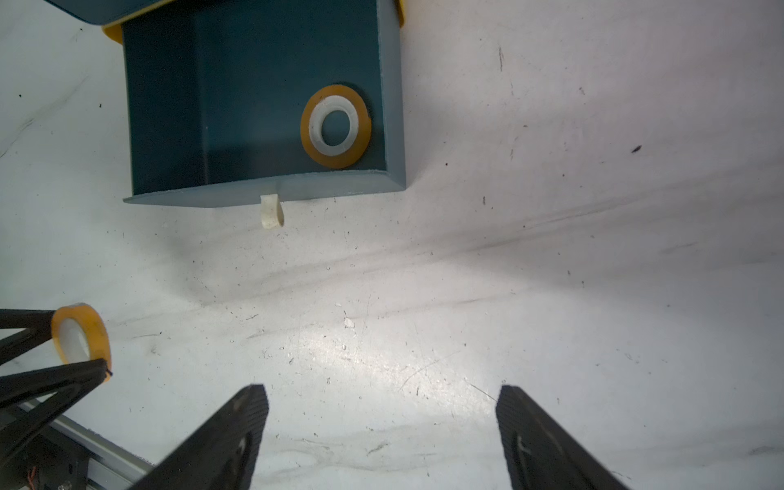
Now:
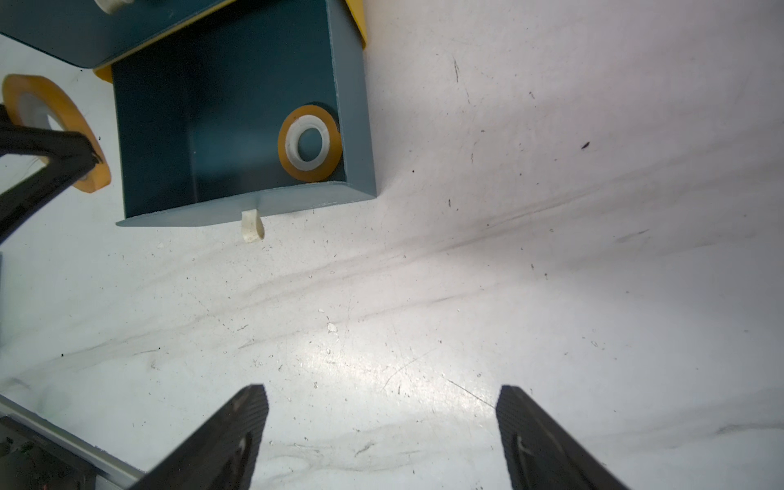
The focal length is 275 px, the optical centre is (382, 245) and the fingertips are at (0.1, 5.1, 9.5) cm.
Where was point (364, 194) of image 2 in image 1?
[395, 186]
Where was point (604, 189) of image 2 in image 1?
[653, 197]
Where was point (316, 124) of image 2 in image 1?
[344, 106]
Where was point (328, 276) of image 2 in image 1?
[348, 269]
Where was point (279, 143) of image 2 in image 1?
[302, 124]
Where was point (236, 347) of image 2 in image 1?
[244, 336]
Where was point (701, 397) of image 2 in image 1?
[737, 416]
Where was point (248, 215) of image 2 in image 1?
[268, 200]
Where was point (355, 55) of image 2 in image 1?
[393, 33]
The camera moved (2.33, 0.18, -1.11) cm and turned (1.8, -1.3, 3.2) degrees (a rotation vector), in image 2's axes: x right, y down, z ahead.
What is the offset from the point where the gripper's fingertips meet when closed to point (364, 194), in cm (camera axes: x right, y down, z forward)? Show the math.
In image 1: (395, 186)
Lens distortion: small
Corrected for the turn = (395, 186) rotated by (-1.8, 1.3, -3.2) degrees = (398, 194)
Disparity in x = 398 - 364 = 34 px
Pixels from centre = 398 - 382 = 16 px
Depth = (focal length * move right - pixels from centre * move ahead) / disparity = (275 * 2.33 - 16 * (-1.11)) / 34 = (640.75 - (-17.76)) / 34 = 658.51 / 34 = 19.4 cm
Right of the camera: about -1.3 cm
Down from the camera: about -3.3 cm
Offset = (right, down, depth) - fingertips = (-1.3, -3.3, 19.4) - (0.1, 5.1, 9.5) = (-1.4, -8.4, 9.9) cm
Would the fingertips close on that exact spot? no
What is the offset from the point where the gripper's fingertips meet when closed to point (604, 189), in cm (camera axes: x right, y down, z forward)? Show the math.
In image 1: (653, 197)
Lens distortion: small
Corrected for the turn = (653, 197) rotated by (-1.8, 1.3, -3.2) degrees = (661, 189)
Disparity in x = 661 - 604 = 57 px
Pixels from centre = 661 - 382 = 279 px
Depth = (focal length * move right - pixels from centre * move ahead) / disparity = (275 * 2.33 - 279 * (-1.11)) / 57 = (640.75 - (-309.69)) / 57 = 950.44 / 57 = 16.7 cm
Right of the camera: about 13.5 cm
Down from the camera: about -3.2 cm
Offset = (right, down, depth) - fingertips = (13.5, -3.2, 16.7) - (0.1, 5.1, 9.5) = (13.4, -8.3, 7.2) cm
Would the fingertips close on that exact spot? no
